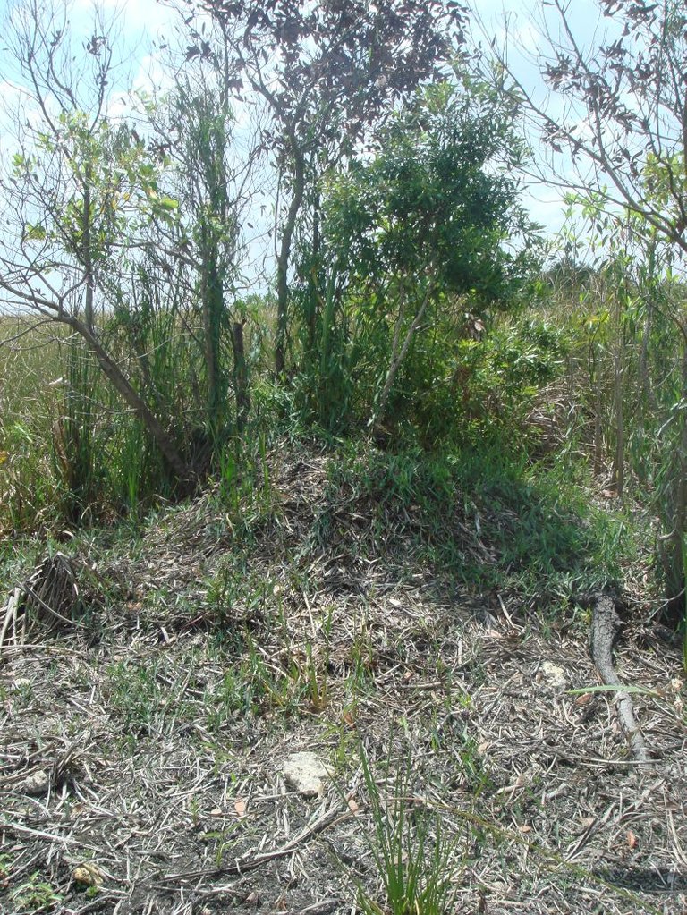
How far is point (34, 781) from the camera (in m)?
2.828
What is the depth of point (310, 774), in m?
2.863
